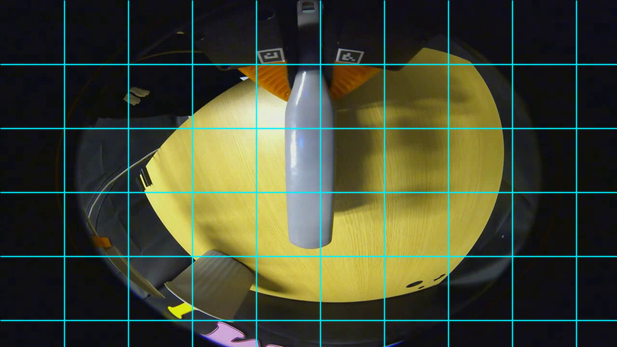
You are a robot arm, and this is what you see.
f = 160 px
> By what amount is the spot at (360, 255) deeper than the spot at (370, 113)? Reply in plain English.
Close to 5.8 centimetres.
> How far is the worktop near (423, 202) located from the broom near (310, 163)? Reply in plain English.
Approximately 17.1 centimetres.
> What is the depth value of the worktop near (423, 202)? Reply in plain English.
Estimated at 15.9 centimetres.
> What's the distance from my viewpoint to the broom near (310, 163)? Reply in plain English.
The depth is 10.2 centimetres.
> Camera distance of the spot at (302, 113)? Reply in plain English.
The spot at (302, 113) sits about 9.4 centimetres away.
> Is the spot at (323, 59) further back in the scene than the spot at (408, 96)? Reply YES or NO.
NO.
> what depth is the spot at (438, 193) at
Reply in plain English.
It's 15.0 centimetres away.
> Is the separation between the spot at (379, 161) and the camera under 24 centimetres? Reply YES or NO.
YES.
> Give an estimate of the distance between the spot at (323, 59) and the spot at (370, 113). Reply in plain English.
Somewhere around 9.0 centimetres.
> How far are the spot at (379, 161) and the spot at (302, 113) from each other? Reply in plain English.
About 11.0 centimetres apart.
